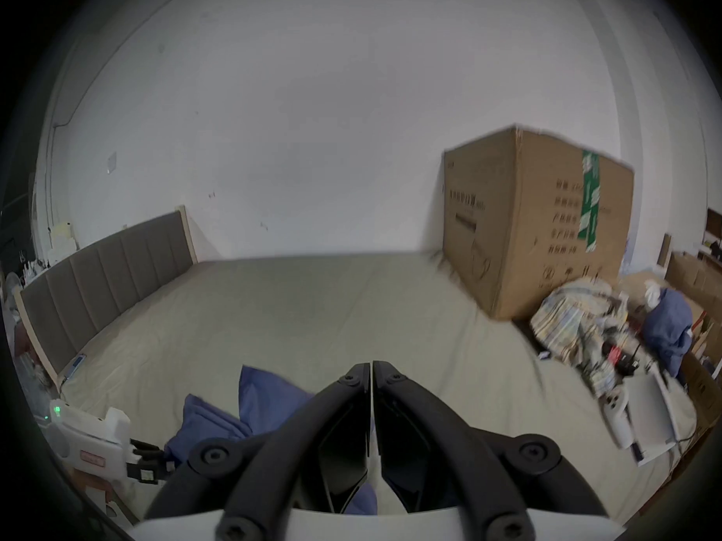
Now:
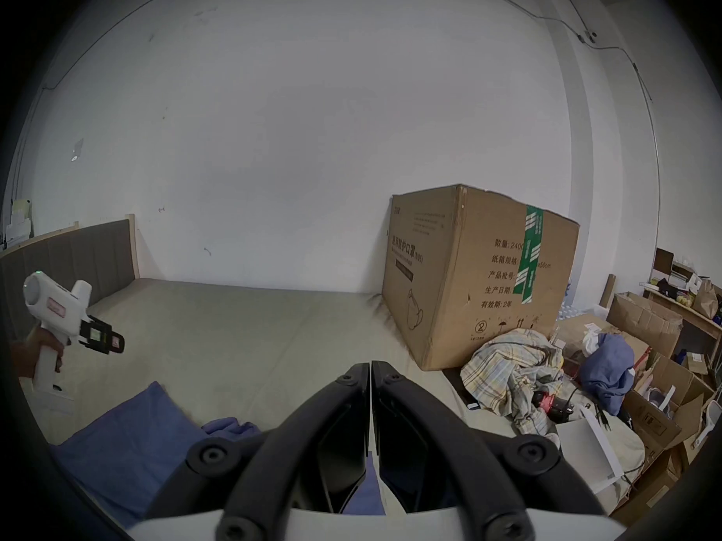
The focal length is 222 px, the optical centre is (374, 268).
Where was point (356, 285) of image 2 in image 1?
[417, 243]
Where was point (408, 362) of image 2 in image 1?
[476, 313]
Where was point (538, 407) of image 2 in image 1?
[606, 358]
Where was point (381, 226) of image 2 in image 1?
[436, 183]
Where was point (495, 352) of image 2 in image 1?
[564, 299]
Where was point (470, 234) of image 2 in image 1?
[531, 175]
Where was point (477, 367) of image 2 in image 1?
[547, 314]
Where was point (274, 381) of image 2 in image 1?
[345, 338]
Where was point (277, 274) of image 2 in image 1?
[337, 240]
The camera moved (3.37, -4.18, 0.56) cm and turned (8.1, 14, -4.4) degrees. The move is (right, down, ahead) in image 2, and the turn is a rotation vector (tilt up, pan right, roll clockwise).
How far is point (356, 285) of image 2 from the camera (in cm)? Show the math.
Same point in image 1: (417, 243)
Lens distortion: small
Without the rotation = (417, 243) rotated by (-8.1, -14, 4.4) degrees = (363, 276)
Parallax in y = 276 - 285 = -9 px, too small to triangulate
Depth ~ 111.0 cm
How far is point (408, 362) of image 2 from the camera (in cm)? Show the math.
Same point in image 1: (476, 313)
Lens distortion: too large to triangulate
Depth ~ 59.9 cm
